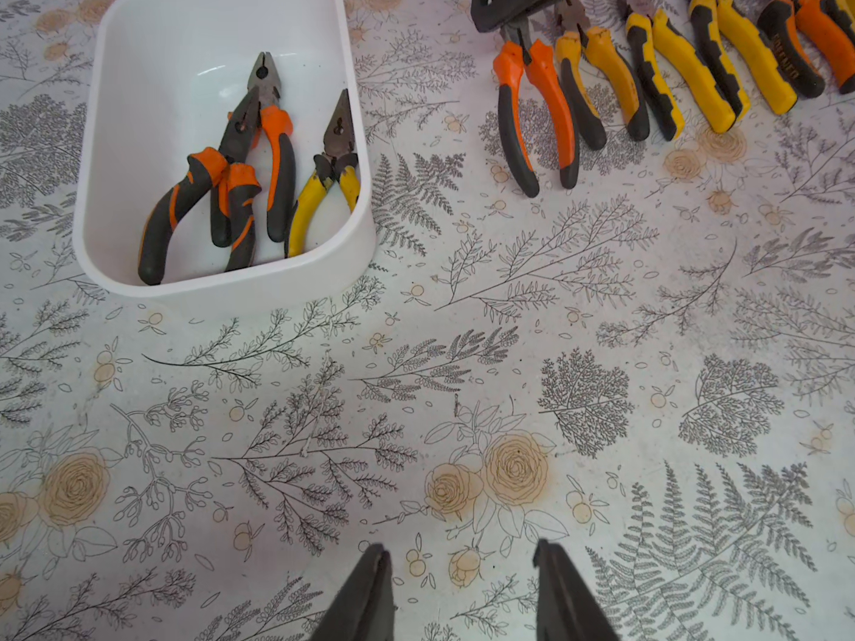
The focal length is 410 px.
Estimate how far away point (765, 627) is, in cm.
20.8
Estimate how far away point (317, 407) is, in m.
0.246
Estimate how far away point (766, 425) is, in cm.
24.0
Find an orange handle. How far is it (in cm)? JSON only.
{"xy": [816, 25], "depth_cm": 33.5}
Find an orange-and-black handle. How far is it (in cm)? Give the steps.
Position in the image: (208, 164)
Endpoints: (138, 274), (217, 150)
Apparent span = sqrt((217 - 138)^2 + (274 - 150)^2) = 147 px
Real span ≈ 9.1 cm
Depth = focal length * real span / apparent span = 410 * 9.1 / 147 = 25.4 cm
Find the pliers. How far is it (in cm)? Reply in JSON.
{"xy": [585, 37], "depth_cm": 32.3}
